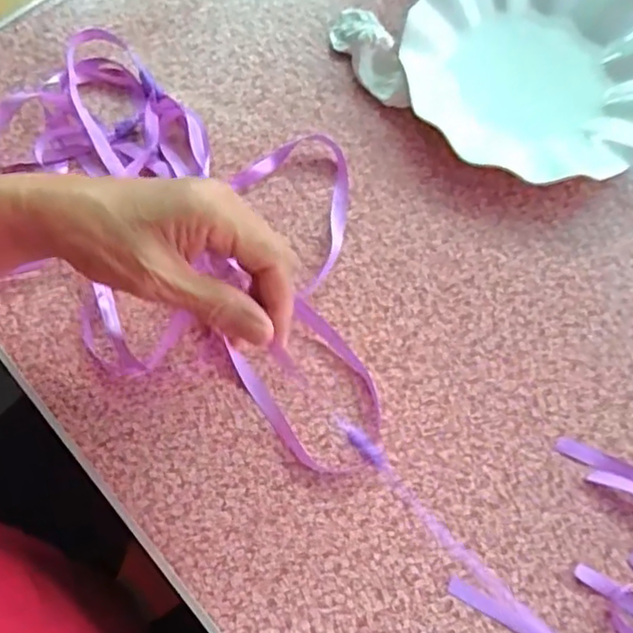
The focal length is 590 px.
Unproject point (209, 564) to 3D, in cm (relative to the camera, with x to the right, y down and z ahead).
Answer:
(-6.3, 14.4, 32.4)

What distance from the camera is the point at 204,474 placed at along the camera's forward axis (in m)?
0.343

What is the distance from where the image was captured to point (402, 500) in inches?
13.72

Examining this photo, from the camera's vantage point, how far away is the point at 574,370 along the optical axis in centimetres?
38.7

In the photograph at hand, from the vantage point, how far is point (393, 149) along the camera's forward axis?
43.4 cm

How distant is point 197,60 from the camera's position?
0.453 meters

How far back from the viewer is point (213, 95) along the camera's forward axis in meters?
0.441

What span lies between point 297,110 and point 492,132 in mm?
138

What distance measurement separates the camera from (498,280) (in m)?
0.406

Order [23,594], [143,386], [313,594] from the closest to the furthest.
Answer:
[23,594] < [313,594] < [143,386]

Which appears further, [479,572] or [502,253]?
[502,253]

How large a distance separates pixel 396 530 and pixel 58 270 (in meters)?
0.273

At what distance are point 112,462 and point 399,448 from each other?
0.175 metres

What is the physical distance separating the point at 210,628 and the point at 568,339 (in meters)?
0.285

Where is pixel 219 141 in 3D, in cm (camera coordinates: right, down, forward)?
(-7.1, -12.2, 42.8)

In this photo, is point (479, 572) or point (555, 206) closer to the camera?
point (479, 572)

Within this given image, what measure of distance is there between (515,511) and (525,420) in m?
0.057

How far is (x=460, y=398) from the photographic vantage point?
0.374 metres

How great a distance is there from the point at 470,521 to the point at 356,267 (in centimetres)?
17.6

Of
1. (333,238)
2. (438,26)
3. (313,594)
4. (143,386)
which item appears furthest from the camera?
(438,26)

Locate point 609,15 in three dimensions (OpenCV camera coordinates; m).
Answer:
(0.207, -0.211, 0.463)

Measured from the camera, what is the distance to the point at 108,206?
0.275 m

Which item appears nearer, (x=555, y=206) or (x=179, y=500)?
(x=179, y=500)
